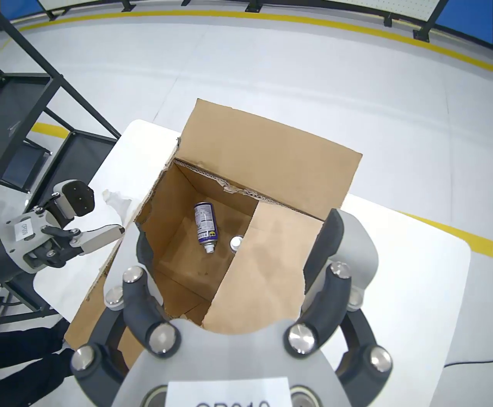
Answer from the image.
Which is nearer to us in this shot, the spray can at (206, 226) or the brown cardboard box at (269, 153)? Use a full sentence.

Weighing the spray can at (206, 226) against the brown cardboard box at (269, 153) for camera distance, the nearer is the brown cardboard box.

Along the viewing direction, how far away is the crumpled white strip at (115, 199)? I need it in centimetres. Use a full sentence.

The distance between the lens and the crumpled white strip at (115, 199) is 52.4 cm.

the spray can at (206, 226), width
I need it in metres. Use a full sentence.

The spray can at (206, 226) has a width of 0.045 m.

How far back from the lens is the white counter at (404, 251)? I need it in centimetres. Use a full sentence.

The camera is separated from the white counter at (404, 251) by 40.4 cm.

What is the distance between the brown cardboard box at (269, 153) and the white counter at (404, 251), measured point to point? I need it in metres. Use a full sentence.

The estimated distance from the white counter at (404, 251) to the brown cardboard box at (269, 153) is 0.386 m.

